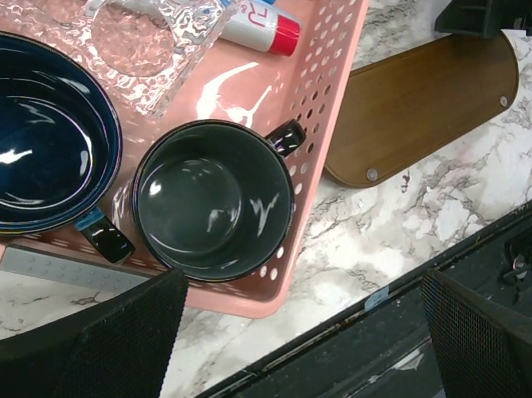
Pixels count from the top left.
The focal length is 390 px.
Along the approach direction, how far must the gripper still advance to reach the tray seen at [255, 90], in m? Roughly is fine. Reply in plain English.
The gripper's remaining advance to be level with the tray seen at [255, 90] is 0.21 meters.
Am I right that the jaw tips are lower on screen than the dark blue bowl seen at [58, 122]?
Yep.
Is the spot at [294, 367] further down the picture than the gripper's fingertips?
Yep.
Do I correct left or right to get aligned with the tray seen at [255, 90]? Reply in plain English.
In this image, the tray seen at [255, 90] sits on the gripper's left.
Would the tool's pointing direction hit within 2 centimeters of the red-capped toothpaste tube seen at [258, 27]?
nope
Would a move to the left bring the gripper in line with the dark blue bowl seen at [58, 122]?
yep
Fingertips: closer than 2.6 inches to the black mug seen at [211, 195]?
nope
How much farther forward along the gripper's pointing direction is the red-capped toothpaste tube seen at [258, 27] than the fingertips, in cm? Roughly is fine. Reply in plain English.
The approach-axis offset between the TCP and the red-capped toothpaste tube seen at [258, 27] is 22 centimeters.
